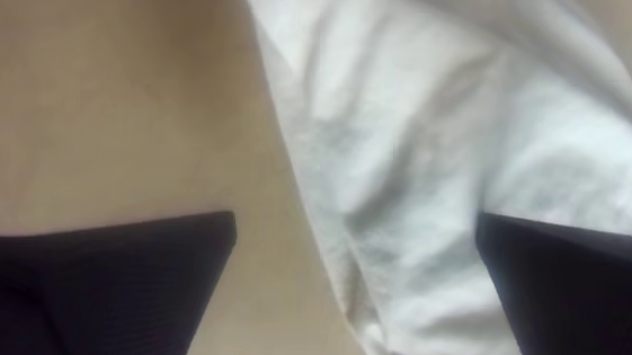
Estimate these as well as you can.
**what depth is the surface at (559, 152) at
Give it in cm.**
Roughly 9.4 cm.

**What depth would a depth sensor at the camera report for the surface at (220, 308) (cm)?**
Roughly 13.9 cm.

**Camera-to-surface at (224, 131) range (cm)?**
Roughly 14.5 cm.

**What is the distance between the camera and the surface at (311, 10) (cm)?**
Roughly 10.1 cm.

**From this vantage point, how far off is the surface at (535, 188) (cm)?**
Roughly 9.6 cm.

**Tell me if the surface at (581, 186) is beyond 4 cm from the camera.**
Yes.

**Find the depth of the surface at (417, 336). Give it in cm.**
Roughly 10.4 cm.

